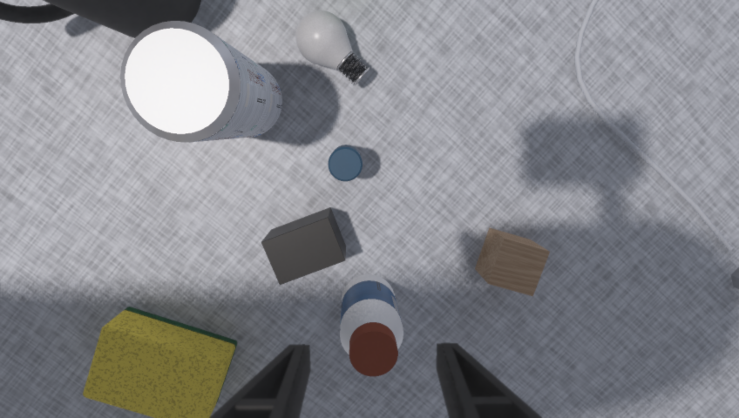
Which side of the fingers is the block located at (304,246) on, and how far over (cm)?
4.6 left
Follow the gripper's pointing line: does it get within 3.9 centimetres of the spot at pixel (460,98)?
No
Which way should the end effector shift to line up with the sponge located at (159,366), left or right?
left
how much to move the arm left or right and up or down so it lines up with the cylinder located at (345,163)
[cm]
1.7 left, then 2.7 up
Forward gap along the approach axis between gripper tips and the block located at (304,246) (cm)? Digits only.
19.9
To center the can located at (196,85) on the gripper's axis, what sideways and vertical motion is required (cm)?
7.8 left, then 7.0 up
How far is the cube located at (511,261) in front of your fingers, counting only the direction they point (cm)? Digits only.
21.0
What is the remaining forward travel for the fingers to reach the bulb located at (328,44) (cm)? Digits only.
21.0
